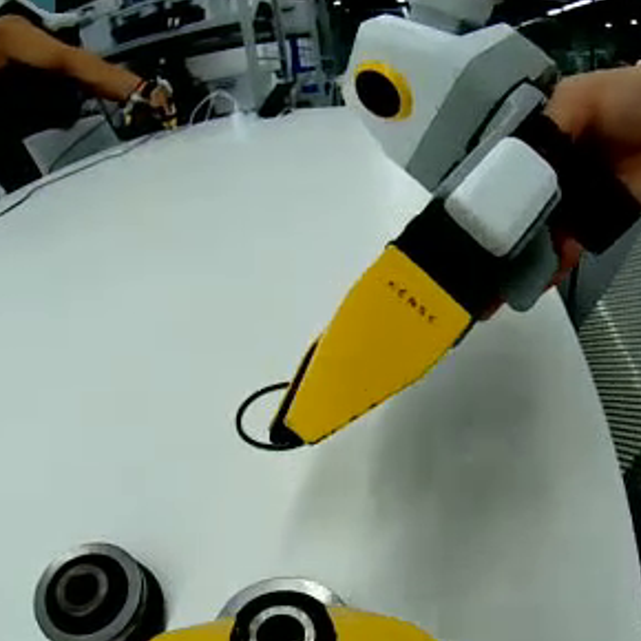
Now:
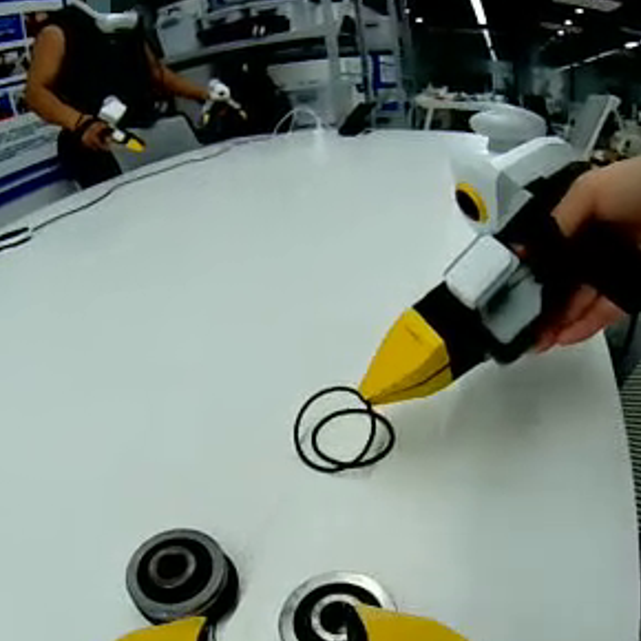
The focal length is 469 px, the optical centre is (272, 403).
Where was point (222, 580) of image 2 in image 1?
[140, 602]
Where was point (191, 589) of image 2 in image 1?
[104, 615]
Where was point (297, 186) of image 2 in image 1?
[215, 169]
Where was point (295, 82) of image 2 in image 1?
[213, 72]
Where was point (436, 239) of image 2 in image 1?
[362, 205]
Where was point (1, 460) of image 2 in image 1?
out of view
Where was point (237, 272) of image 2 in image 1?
[153, 259]
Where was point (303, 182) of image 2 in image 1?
[222, 164]
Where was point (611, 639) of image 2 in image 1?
[611, 618]
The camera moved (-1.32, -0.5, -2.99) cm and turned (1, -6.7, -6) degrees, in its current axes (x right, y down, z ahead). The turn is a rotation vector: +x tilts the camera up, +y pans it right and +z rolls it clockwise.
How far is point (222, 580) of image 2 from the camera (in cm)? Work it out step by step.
In image 1: (140, 602)
Lens distortion: too large to triangulate
Depth by eye ≈ 17.1 cm
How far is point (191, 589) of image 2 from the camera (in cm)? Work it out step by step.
In image 1: (104, 615)
Lens distortion: too large to triangulate
Depth by eye ≈ 16.6 cm
